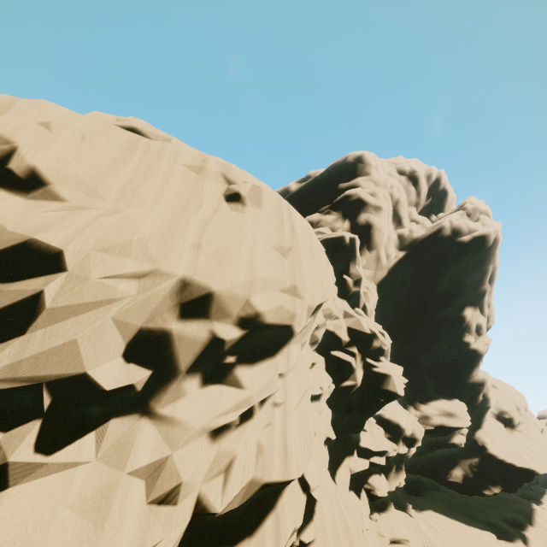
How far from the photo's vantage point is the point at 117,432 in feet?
16.9

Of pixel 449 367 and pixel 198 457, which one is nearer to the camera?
pixel 198 457

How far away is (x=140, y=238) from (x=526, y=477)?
1666 inches

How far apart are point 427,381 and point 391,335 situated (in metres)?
6.13

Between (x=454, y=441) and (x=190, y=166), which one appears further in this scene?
(x=454, y=441)

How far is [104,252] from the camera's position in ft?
17.4

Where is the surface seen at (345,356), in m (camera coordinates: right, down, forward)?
(3.71, 4.28, 14.05)

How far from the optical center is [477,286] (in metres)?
31.1

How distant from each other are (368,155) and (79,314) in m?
29.4

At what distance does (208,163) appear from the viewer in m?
10.0

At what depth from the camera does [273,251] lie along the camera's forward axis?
8258 millimetres

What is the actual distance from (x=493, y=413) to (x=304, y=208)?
36.3m

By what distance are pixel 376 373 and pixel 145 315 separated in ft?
44.6

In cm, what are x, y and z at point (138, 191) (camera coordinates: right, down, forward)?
(-372, -228, 756)

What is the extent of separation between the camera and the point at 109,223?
19.3 ft

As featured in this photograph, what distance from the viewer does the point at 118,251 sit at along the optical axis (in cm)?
544

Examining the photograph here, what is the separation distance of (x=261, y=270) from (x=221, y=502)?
498 centimetres

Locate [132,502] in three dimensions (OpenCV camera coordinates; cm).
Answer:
(-243, 393, 470)

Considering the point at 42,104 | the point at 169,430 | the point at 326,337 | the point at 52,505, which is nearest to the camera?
the point at 52,505

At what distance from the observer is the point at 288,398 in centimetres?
803

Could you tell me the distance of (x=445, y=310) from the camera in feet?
97.6

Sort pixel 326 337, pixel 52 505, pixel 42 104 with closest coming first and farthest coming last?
pixel 52 505 < pixel 42 104 < pixel 326 337

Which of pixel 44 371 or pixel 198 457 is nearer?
pixel 44 371
